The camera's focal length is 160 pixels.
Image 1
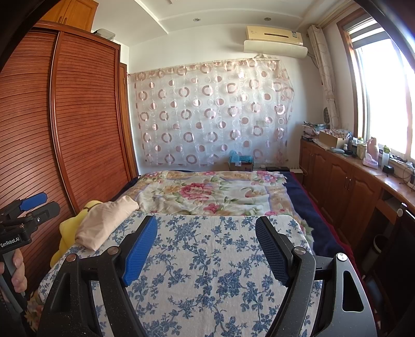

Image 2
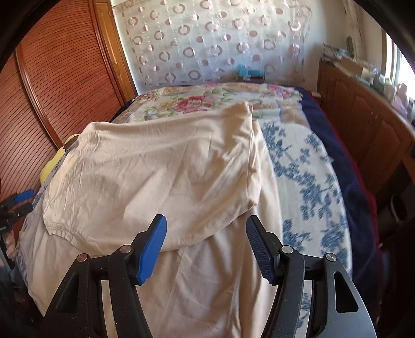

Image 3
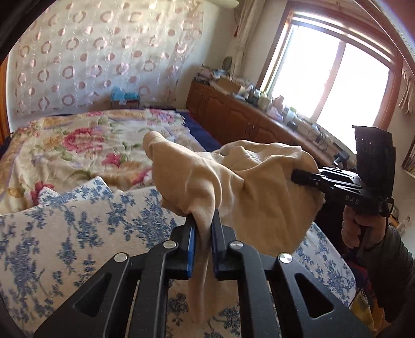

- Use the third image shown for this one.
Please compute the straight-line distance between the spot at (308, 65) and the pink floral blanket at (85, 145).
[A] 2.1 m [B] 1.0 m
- [A]
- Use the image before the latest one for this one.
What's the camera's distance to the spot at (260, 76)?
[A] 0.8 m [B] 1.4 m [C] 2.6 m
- [B]
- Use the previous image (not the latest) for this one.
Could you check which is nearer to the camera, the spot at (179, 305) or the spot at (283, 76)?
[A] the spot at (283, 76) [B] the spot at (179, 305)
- [B]
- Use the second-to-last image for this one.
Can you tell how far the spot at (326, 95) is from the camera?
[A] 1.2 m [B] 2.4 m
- [A]
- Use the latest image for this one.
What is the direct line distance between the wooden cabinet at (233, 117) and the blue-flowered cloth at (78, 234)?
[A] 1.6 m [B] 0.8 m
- [A]
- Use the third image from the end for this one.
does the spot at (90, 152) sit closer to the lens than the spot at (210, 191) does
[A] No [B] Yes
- [B]
